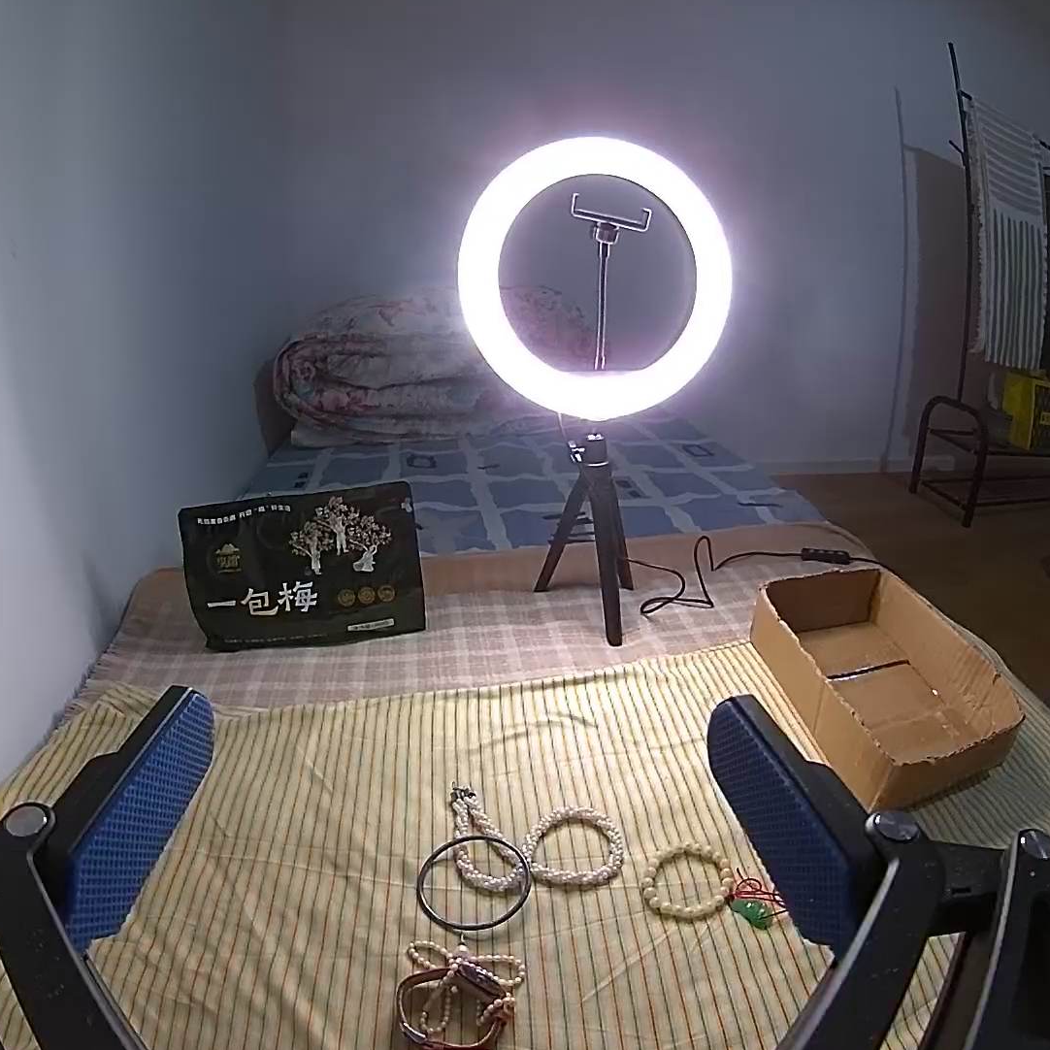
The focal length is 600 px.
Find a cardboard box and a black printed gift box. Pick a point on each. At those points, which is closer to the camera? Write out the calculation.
Cardboard box: at (902, 703), depth ≈ 41.0 cm
Black printed gift box: at (326, 567), depth ≈ 57.4 cm
Compare the depths: 41.0 < 57.4
Answer: cardboard box
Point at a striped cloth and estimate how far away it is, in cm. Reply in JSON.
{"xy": [256, 962], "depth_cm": 26.7}
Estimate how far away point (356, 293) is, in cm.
162.4
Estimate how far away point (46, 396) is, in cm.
48.4
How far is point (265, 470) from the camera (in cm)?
118.9
